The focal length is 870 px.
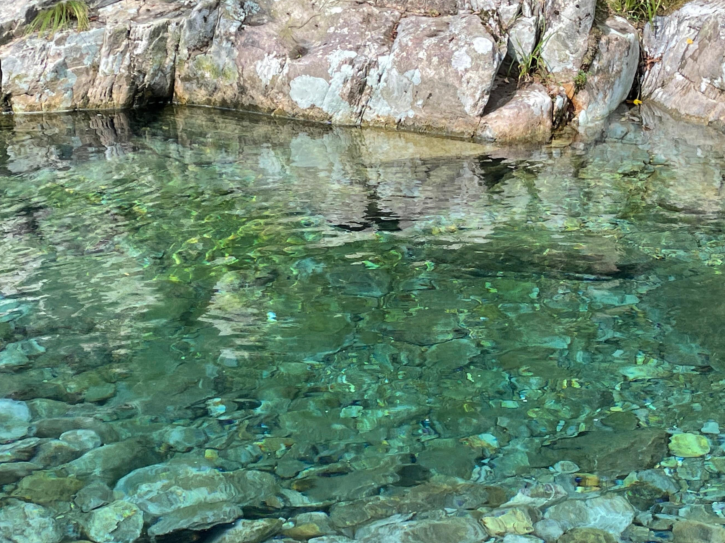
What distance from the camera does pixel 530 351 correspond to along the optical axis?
3527mm

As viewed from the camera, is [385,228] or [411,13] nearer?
[385,228]

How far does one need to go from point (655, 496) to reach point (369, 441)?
933 millimetres

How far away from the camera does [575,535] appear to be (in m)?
2.50

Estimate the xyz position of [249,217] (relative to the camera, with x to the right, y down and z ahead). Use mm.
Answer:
(-650, -315, 4997)

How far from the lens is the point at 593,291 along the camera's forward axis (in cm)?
405

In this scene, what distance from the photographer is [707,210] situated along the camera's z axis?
16.6 ft

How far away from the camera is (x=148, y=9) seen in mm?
8004

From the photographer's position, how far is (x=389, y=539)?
2496 mm

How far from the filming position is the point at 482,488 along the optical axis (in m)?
2.73

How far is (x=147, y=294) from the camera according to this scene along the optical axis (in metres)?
4.02

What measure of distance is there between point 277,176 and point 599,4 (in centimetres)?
382

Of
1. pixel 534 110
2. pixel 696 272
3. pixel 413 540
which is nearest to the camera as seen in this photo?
pixel 413 540

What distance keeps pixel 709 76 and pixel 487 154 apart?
2185 mm

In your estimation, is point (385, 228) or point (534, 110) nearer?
point (385, 228)

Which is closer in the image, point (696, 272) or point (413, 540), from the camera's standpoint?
point (413, 540)

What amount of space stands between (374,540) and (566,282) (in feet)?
6.64

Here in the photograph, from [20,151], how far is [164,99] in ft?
6.00

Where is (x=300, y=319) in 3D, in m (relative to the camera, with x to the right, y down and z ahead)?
(-0.27, 0.21, 3.79)

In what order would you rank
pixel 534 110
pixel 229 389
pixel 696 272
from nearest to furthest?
1. pixel 229 389
2. pixel 696 272
3. pixel 534 110

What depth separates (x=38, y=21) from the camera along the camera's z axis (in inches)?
309

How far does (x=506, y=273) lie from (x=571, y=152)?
8.15ft

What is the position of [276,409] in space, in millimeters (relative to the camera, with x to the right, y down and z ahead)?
(-312, 498, 3134)
